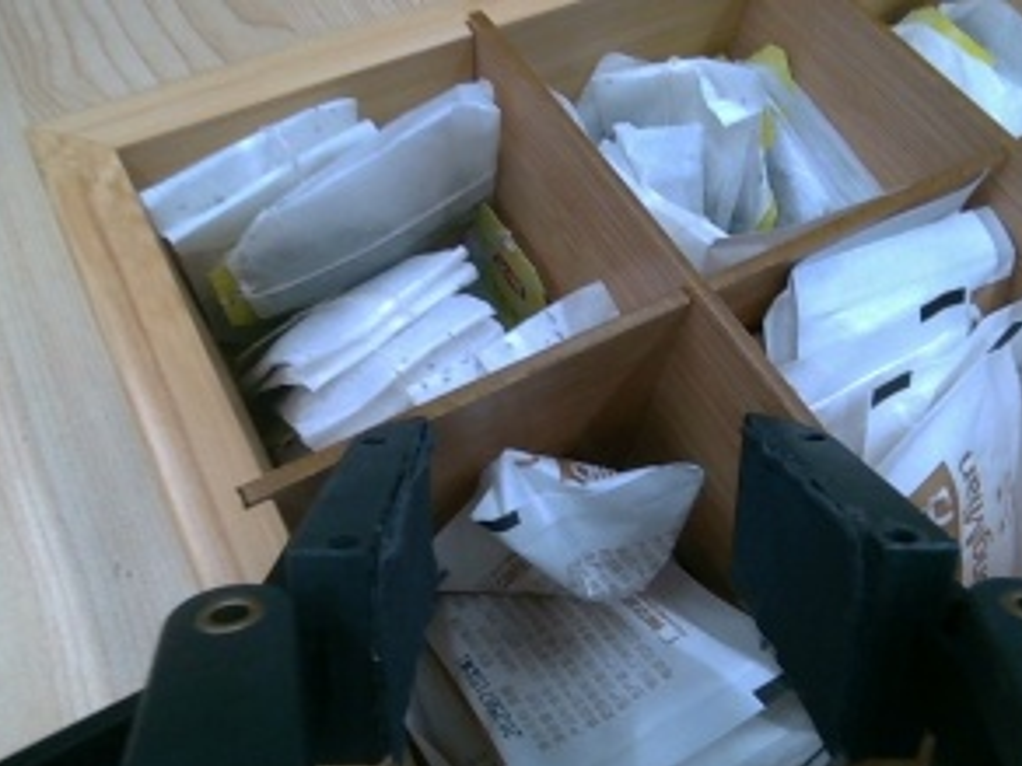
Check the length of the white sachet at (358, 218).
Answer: 2.2 inches
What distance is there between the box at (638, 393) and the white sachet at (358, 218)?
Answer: 2.3 inches
